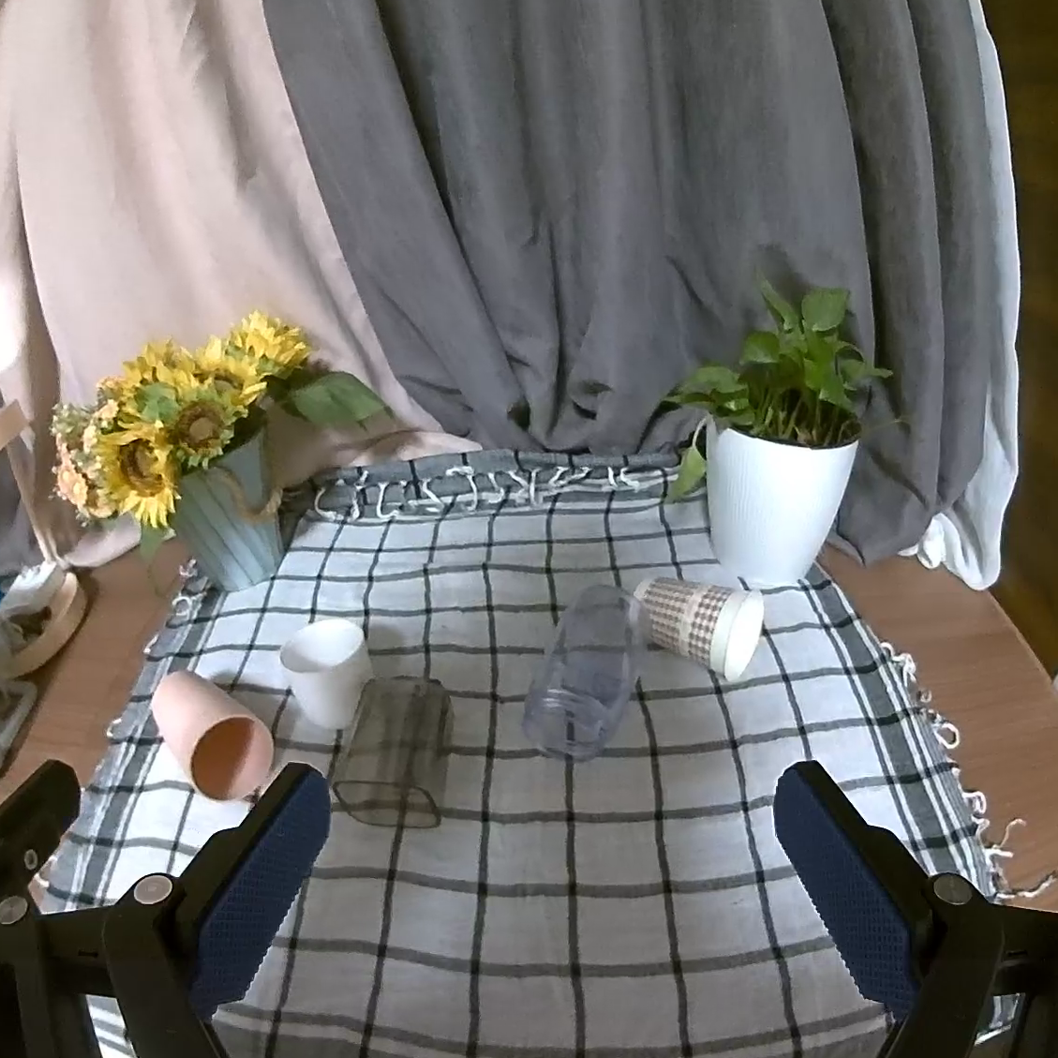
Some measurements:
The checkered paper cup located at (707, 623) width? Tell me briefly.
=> Roughly 5.8 centimetres.
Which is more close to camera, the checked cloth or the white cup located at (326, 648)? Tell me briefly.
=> The checked cloth is in front.
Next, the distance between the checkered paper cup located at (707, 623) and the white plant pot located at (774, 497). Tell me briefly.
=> Around 13.4 centimetres, point to point.
